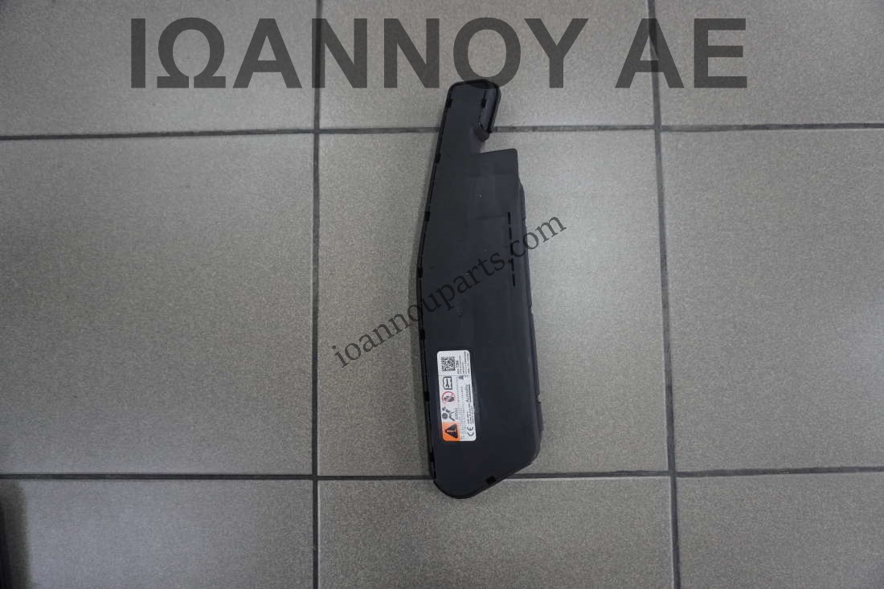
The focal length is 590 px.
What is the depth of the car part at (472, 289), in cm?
55.3
